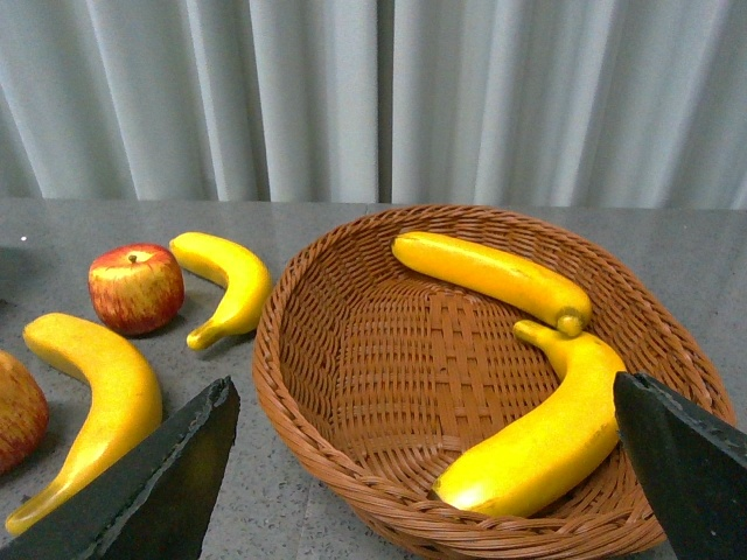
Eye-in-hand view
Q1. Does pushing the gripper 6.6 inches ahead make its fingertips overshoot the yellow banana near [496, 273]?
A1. no

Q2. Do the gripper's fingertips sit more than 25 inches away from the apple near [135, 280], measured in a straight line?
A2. no

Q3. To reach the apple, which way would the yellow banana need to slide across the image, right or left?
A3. left

